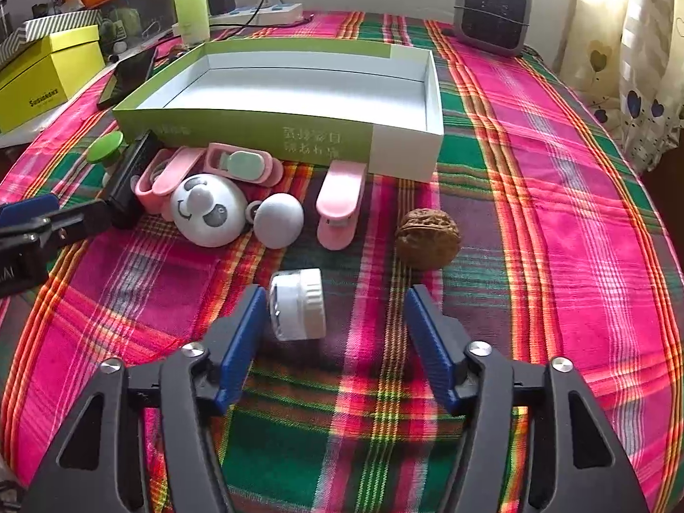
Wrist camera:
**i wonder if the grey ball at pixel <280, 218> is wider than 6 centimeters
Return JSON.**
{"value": false}

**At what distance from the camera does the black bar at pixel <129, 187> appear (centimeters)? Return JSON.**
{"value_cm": 14.7}

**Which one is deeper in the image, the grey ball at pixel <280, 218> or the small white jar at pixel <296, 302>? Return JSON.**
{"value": "grey ball"}

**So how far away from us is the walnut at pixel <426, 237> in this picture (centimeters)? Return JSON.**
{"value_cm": 12.2}

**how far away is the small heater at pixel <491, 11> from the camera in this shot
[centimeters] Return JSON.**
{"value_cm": 31.4}

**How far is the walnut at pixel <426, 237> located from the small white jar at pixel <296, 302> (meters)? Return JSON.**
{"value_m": 0.061}

